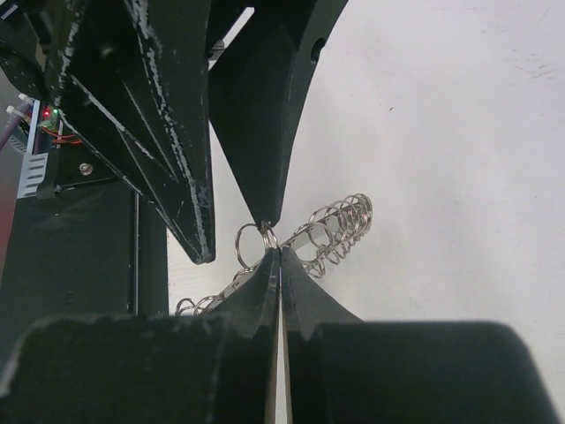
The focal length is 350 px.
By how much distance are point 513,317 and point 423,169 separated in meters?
0.167

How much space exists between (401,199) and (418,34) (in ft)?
0.818

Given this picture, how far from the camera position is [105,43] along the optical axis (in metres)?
0.103

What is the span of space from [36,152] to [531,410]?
1.633 feet

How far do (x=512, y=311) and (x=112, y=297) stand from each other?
0.376 m

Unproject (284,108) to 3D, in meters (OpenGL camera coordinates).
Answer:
(0.000, 0.042, -0.132)

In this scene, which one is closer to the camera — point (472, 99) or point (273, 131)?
point (273, 131)

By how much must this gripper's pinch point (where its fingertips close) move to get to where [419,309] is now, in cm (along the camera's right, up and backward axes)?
(12.7, -6.8, -16.8)

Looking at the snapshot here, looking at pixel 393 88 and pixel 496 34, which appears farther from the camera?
pixel 496 34

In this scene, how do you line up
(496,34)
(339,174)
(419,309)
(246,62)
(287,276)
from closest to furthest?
(287,276) → (246,62) → (419,309) → (339,174) → (496,34)

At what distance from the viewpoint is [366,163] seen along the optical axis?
380 mm

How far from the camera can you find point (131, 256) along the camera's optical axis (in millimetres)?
347

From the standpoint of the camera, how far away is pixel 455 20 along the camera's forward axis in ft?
1.520

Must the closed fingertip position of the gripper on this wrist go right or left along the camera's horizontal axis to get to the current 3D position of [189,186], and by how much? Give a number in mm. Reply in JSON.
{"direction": "left", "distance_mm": 31}

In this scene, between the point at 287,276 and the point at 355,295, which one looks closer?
the point at 287,276

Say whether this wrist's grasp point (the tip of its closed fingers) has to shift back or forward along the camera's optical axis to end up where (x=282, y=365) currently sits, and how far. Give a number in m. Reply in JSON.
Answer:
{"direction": "back", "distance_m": 0.040}

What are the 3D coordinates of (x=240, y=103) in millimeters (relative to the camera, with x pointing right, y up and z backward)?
(-18, 47, -144)

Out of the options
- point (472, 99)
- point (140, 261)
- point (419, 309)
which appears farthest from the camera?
point (472, 99)

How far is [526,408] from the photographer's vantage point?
0.029m

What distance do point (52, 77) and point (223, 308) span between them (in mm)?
96

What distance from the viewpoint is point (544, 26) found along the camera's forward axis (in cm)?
45.3

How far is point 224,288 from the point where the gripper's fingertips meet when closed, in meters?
0.193

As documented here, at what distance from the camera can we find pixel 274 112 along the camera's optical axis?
135 mm

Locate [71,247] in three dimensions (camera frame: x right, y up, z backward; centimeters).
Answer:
(-21.7, -3.2, -35.0)

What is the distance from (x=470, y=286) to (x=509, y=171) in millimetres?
142

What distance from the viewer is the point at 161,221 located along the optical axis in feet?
1.191

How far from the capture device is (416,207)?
0.358 meters
